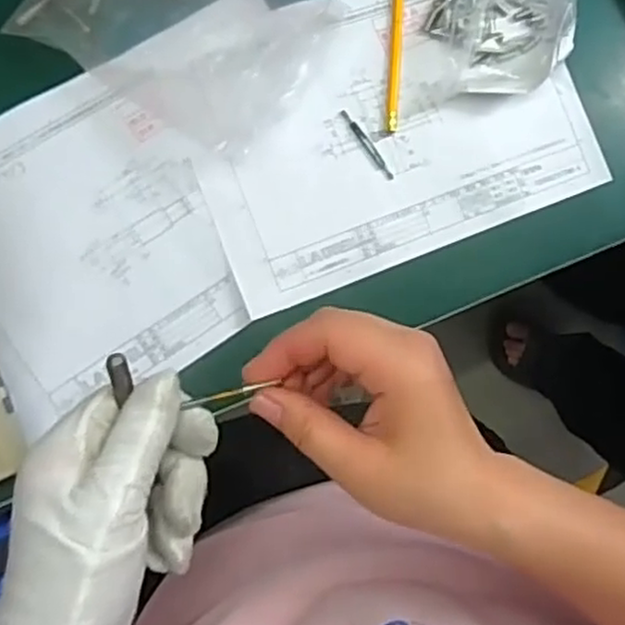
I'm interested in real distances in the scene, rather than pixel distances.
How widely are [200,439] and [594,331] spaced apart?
105.8cm

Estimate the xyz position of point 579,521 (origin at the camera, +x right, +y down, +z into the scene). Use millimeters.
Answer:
(116, 88, 306)

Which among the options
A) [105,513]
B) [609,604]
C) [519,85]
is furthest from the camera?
[519,85]

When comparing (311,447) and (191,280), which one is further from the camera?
(191,280)

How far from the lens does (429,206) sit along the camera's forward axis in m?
0.523

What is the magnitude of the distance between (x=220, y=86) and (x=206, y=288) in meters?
0.143

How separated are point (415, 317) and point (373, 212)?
0.275 ft

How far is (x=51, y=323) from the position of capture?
51.4cm

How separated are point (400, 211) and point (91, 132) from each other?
223 millimetres

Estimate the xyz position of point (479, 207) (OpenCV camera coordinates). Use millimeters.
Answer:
(127, -80, 522)

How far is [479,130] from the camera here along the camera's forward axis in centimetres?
52.2

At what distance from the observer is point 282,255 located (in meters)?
0.520

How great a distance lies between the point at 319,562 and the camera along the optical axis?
37.3cm

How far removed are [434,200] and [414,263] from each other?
50 mm

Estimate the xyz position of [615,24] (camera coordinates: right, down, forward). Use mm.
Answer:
(244, -232, 527)

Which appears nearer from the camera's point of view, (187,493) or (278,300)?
(187,493)

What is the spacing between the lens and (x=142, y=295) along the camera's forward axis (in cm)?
51.9

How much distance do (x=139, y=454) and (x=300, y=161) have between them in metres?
0.283

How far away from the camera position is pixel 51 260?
1.683 feet

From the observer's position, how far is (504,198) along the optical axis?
52.4 centimetres

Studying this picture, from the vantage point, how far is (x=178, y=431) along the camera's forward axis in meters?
0.314

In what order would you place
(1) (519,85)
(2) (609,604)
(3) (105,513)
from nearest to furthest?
(3) (105,513), (2) (609,604), (1) (519,85)

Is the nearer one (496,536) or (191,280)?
(496,536)
